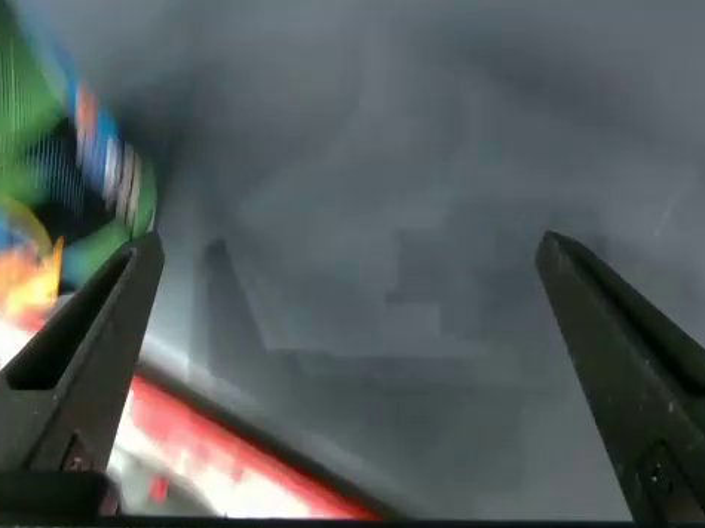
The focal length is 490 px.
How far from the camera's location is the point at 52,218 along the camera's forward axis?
118mm

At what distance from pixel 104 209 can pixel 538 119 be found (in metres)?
0.144

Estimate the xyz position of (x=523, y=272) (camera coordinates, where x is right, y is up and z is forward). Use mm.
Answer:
(53, -3, 157)

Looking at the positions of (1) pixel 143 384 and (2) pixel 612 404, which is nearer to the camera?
(2) pixel 612 404

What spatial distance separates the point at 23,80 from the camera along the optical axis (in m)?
0.098

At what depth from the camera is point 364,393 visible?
0.144m

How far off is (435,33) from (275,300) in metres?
0.114

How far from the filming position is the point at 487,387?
147 millimetres

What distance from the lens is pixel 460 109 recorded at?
0.171 metres

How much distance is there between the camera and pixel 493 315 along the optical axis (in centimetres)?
15.3

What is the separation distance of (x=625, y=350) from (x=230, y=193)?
0.393 feet

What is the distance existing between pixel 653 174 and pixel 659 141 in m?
0.013

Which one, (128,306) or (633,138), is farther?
(633,138)

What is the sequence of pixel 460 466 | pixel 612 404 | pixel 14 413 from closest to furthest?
pixel 14 413 → pixel 612 404 → pixel 460 466

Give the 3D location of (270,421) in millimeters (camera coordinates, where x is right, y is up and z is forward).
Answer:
(-25, -48, 145)

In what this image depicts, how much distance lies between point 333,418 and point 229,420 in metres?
0.032

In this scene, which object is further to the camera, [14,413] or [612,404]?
[612,404]

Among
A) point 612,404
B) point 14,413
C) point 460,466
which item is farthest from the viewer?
point 460,466

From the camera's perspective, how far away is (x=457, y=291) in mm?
154

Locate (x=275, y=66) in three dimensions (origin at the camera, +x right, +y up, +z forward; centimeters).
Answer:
(-2.8, 7.2, 17.3)

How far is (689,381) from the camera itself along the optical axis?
0.084 meters

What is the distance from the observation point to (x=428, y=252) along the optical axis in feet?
0.516

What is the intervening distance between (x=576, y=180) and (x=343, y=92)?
84mm
